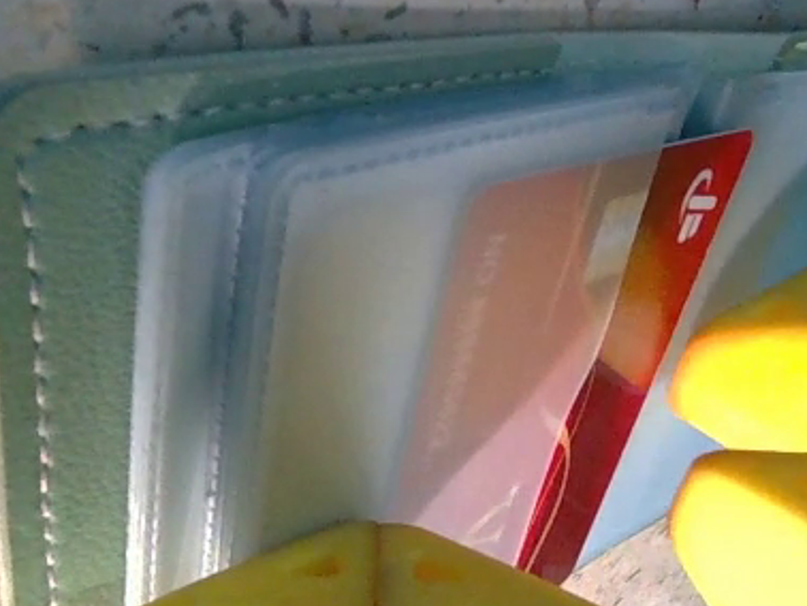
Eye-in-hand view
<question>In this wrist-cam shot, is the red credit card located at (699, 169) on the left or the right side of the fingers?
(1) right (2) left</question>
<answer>1</answer>
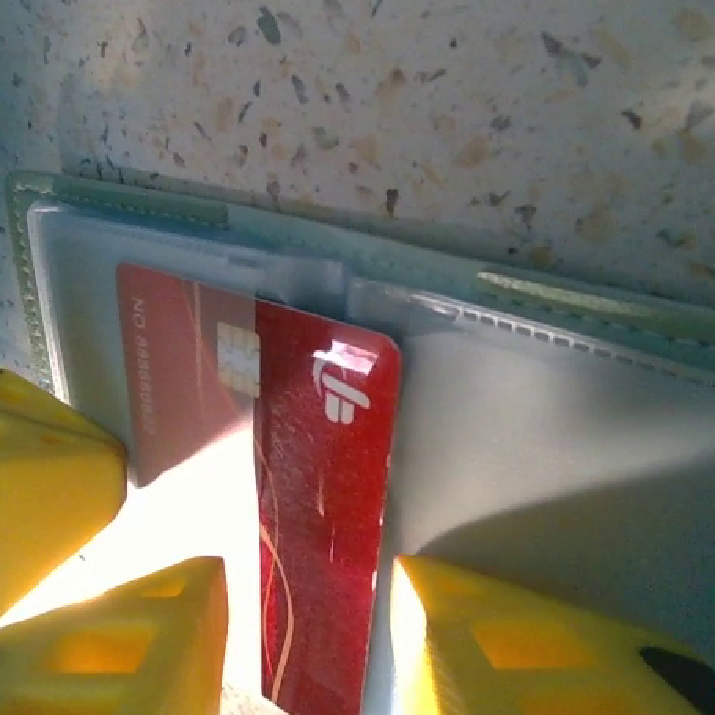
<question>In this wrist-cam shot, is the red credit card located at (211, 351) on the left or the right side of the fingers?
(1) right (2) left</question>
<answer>2</answer>
